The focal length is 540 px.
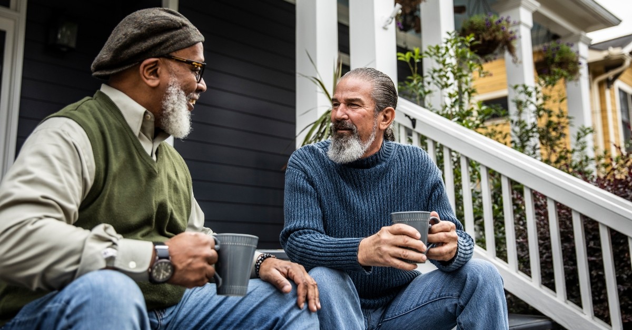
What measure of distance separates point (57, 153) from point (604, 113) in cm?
1029

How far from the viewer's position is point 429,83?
159 inches

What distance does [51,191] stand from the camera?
41.0 inches

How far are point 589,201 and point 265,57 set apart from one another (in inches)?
142

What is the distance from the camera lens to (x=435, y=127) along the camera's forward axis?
9.74 ft

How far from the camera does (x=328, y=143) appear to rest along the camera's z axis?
2.00 m

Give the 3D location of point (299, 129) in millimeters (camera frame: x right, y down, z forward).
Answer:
(-104, -229, 3529)

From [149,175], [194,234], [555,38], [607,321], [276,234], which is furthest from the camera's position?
[555,38]

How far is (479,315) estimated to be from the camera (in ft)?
5.20

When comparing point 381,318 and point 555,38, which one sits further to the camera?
point 555,38

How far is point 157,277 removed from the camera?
1062mm

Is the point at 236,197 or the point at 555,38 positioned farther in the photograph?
the point at 555,38

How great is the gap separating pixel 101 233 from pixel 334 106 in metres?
1.17

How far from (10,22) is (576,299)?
158 inches

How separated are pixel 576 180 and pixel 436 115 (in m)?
0.82

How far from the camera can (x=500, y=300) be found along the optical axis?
1.60 metres

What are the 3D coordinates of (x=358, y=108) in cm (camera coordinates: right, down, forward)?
(16, -21, 198)

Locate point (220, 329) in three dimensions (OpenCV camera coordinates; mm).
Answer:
(-239, 411, 1359)

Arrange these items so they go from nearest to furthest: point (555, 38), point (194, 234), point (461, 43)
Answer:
point (194, 234) < point (461, 43) < point (555, 38)

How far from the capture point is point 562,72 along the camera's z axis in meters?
5.85

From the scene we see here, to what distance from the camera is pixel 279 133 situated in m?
5.43

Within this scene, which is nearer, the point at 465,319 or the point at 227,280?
the point at 227,280

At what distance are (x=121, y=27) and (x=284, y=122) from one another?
415 centimetres
